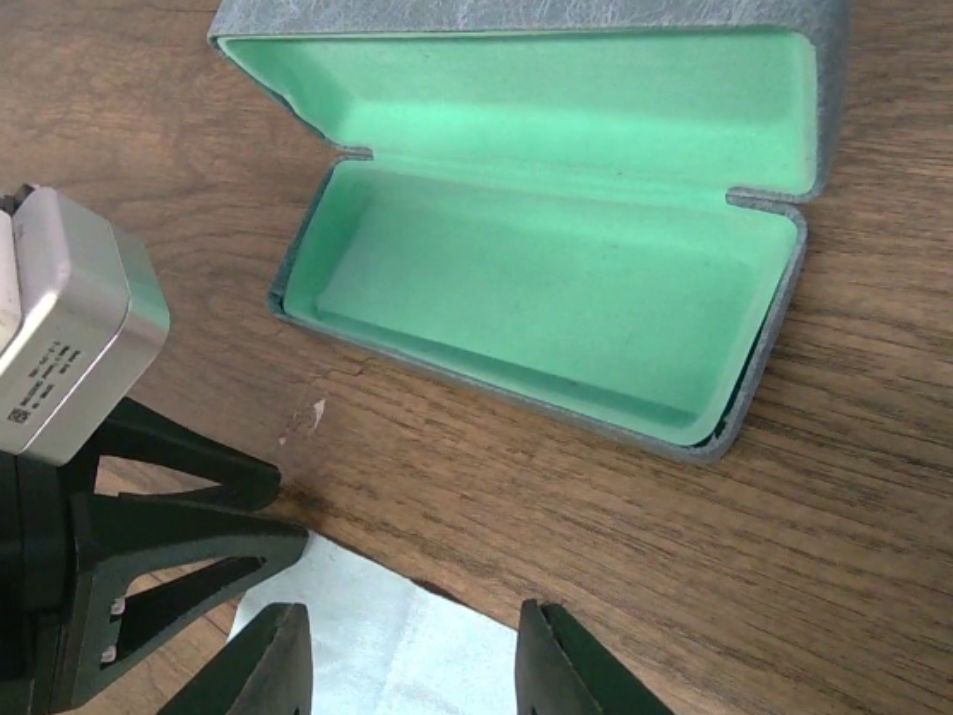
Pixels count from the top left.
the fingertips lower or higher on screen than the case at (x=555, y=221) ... Lower.
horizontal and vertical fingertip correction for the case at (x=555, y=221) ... Right 0.045 metres / up 0.034 metres.
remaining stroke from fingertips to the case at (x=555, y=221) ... 0.144 metres.
